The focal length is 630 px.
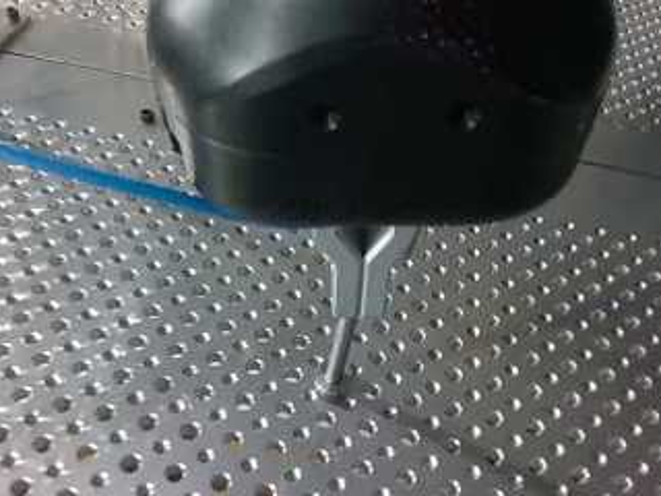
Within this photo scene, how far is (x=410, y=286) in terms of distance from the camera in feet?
1.177

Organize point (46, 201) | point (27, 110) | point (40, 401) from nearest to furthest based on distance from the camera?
point (40, 401)
point (46, 201)
point (27, 110)

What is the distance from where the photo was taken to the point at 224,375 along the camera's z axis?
0.304 m

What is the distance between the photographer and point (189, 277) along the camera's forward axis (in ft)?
1.120

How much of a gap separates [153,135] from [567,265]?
0.278m

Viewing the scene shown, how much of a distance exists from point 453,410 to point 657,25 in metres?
0.486

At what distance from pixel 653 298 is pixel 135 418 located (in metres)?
0.296

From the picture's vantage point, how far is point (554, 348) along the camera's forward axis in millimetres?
340

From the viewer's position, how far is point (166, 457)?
0.893ft

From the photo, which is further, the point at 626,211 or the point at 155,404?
the point at 626,211

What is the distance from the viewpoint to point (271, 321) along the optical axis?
0.329m

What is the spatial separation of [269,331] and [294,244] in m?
0.063

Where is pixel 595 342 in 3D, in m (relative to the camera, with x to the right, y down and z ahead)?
(0.144, 0.051, 0.346)

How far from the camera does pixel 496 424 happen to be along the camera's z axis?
1.000 feet

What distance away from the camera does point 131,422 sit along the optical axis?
0.924 ft

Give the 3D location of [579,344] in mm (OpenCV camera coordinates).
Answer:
(134, 52, 342)

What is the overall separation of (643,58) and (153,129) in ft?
1.399

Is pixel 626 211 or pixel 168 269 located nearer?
pixel 168 269

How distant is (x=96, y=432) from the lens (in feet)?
0.907

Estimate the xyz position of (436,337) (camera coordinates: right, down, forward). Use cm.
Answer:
(5.7, 4.8, 33.5)

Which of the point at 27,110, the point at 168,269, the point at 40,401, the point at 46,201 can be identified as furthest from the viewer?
the point at 27,110

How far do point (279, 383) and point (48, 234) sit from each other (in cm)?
16.0

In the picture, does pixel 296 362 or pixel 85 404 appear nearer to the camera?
pixel 85 404
